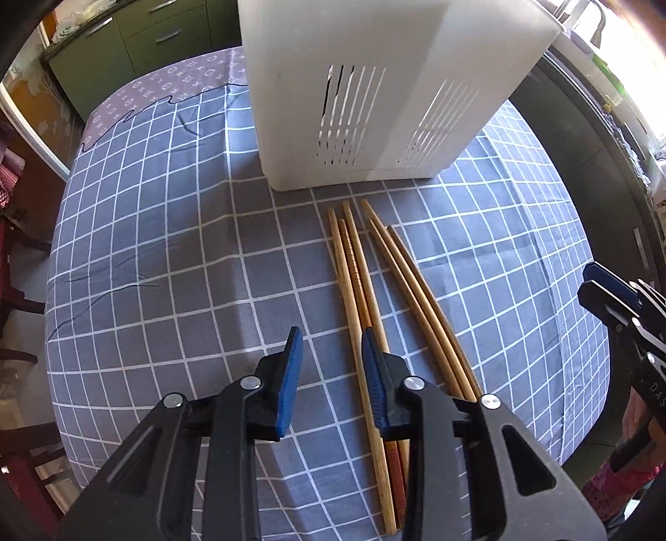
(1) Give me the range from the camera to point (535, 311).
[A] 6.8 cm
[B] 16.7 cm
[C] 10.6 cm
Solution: B
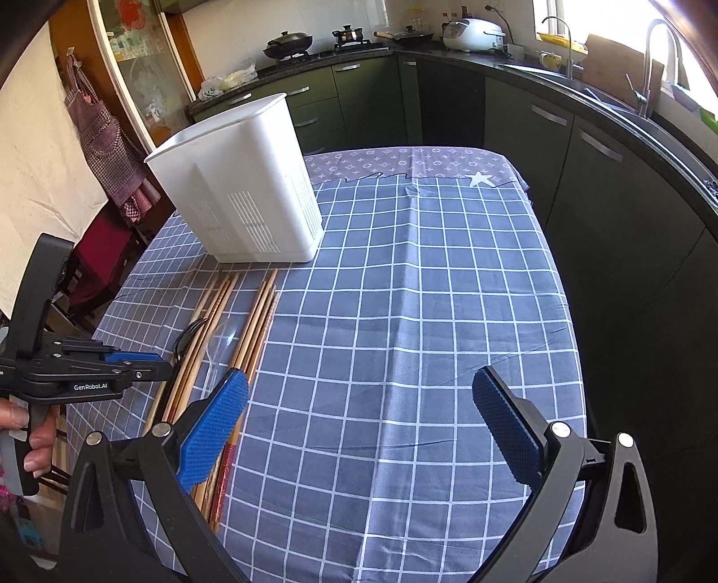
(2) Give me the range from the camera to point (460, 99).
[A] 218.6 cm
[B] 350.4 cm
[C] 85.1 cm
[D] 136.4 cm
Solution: C
